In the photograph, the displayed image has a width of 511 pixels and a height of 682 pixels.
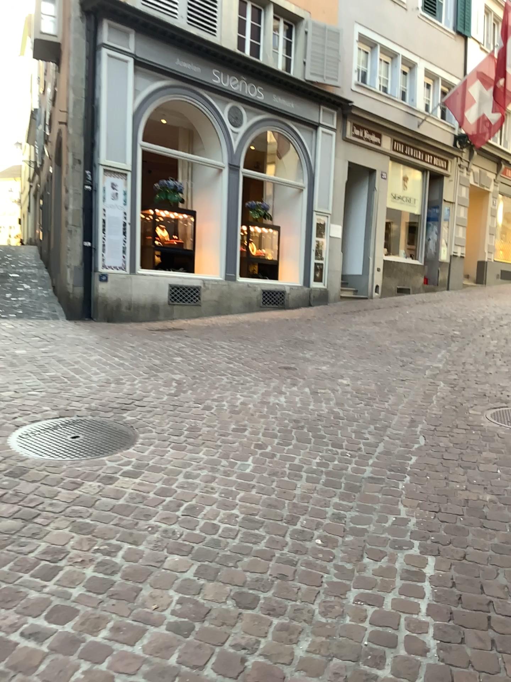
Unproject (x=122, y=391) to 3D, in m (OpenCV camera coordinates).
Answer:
(-1.00, 0.44, 4.29)

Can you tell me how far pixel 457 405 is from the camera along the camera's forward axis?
4496 mm

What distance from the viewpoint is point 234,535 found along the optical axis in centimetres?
241

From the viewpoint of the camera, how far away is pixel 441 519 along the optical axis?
8.61ft

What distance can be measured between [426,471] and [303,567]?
124 centimetres

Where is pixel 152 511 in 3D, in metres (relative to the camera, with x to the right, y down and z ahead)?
(-0.46, 0.80, 2.55)

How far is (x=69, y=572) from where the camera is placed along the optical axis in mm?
2064

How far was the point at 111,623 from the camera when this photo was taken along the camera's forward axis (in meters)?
1.82

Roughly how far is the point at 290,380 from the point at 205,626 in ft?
10.5

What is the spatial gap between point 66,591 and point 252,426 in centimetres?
195

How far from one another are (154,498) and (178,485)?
186mm

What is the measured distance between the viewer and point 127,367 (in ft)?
16.2

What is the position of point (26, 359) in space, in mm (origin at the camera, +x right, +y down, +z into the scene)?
(-1958, 224, 4879)

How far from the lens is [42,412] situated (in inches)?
147

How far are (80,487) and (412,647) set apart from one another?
5.40ft

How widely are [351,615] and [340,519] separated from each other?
69cm

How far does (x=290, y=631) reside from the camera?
6.10 ft

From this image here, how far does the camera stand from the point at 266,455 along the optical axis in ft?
10.9
